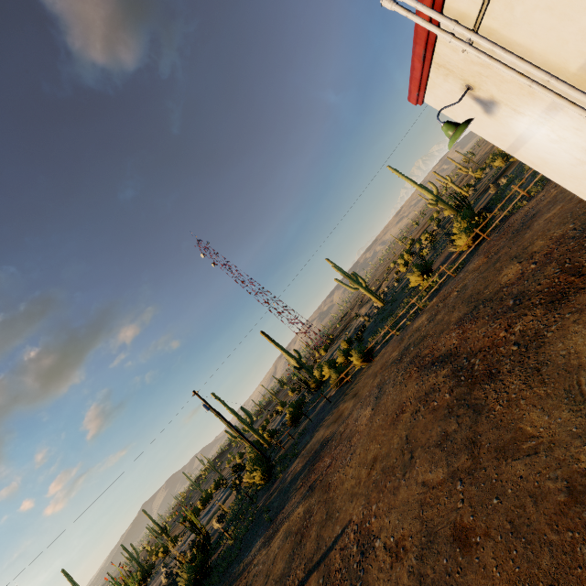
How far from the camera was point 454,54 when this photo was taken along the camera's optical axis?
349 cm

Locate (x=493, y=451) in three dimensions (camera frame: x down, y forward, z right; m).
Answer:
(2.86, 5.27, 3.62)

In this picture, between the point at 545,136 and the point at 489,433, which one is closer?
the point at 545,136

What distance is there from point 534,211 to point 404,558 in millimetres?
13753

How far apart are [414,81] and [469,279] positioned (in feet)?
38.0

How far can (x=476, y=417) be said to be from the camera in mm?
6293

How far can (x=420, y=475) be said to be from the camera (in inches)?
258

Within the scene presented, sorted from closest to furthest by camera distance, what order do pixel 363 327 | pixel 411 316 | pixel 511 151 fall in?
pixel 511 151 < pixel 411 316 < pixel 363 327

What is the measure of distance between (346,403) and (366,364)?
12.2ft

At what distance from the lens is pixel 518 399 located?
18.3ft

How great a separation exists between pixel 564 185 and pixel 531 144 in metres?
1.06

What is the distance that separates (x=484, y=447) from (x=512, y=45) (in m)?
6.15

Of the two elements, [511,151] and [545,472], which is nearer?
[545,472]

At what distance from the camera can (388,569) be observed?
551 centimetres

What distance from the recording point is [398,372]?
13.0 meters

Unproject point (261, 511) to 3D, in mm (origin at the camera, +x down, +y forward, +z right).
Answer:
(12659, 16984, -1831)

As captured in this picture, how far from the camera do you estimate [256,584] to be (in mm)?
10289

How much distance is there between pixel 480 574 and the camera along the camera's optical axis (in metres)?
4.04

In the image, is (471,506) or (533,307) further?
(533,307)

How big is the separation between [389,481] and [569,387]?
4642 mm

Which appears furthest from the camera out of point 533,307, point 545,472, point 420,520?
point 533,307

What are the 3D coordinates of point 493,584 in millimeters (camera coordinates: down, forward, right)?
(3789, 3807, 2599)

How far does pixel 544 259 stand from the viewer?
8.48m
